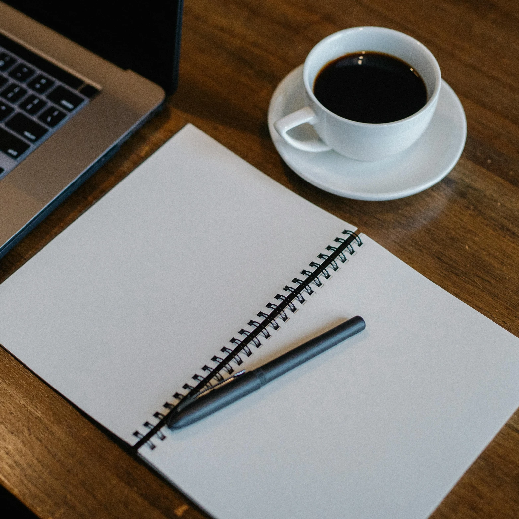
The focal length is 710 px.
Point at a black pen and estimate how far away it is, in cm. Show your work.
Pixel: (260, 376)
Endpoints: (168, 424), (364, 321)
Apparent size = √((364 - 168)² + (424 - 321)²) = 221 px
Real size ≈ 14.1 cm
Depth = focal length · real size / apparent size = 710 · 14.1 / 221 = 45.3 cm
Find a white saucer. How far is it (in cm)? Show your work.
Pixel: (377, 172)
Endpoints: (271, 138), (458, 158)
Apparent size = √((458 - 271)² + (158 - 138)²) = 188 px
Real size ≈ 14.1 cm
Depth = focal length · real size / apparent size = 710 · 14.1 / 188 = 53.2 cm
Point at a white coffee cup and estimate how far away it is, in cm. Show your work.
Pixel: (355, 130)
Endpoints: (299, 148), (426, 49)
Apparent size = √((426 - 299)² + (148 - 49)²) = 161 px
Real size ≈ 11.6 cm
Depth = focal length · real size / apparent size = 710 · 11.6 / 161 = 51.2 cm
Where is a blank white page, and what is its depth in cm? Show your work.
Pixel: (154, 280)
Endpoints: (29, 367), (288, 190)
Apparent size = √((288 - 29)² + (367 - 190)²) = 314 px
Real size ≈ 21.9 cm
Depth = focal length · real size / apparent size = 710 · 21.9 / 314 = 49.5 cm
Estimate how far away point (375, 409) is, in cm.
45.3
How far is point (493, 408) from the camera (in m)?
0.454
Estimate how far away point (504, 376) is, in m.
0.464
